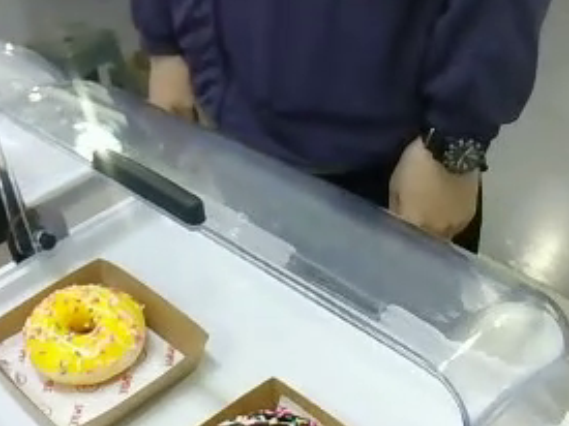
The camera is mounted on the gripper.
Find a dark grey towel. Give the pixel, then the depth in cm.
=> not in this picture
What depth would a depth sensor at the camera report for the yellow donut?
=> 55.9 cm
